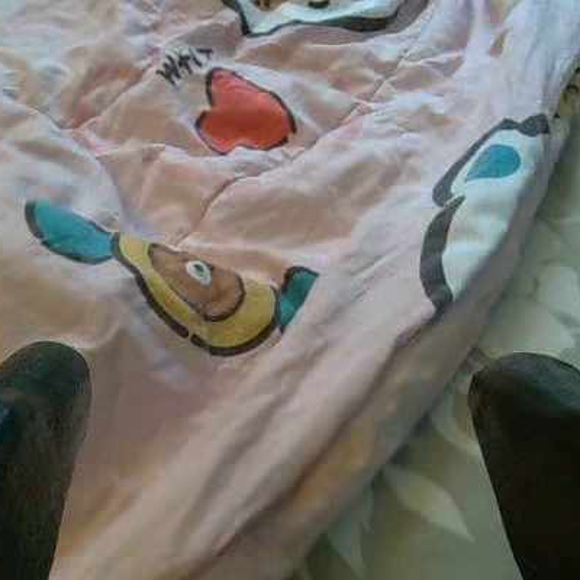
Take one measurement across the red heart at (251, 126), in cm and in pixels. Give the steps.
True span ≈ 5.7 cm
Endpoints: (210, 104), (283, 143)
Span in pixels = √((283 - 210)² + (143 - 104)²) = 83 px
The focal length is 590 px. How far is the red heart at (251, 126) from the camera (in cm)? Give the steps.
Distance = focal length · true span / span in pixels = 590 · 5.7 / 83 = 40.5 cm
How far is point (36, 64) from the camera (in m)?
0.40
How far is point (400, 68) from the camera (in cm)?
42.7
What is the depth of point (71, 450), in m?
0.10
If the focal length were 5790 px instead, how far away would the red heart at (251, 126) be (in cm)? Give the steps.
Distance = focal length · true span / span in pixels = 5790 · 5.7 / 83 = 397.6 cm
